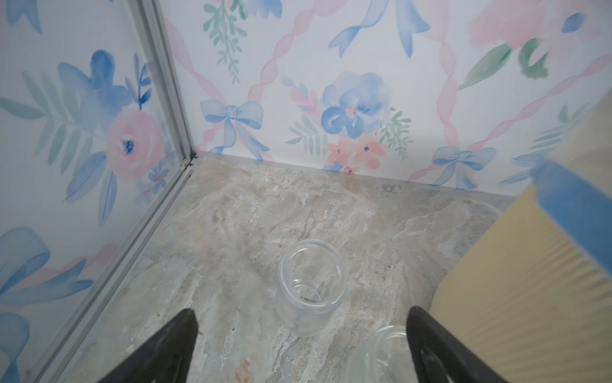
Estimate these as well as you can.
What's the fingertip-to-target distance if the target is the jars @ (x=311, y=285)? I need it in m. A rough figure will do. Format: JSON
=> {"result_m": 0.25}
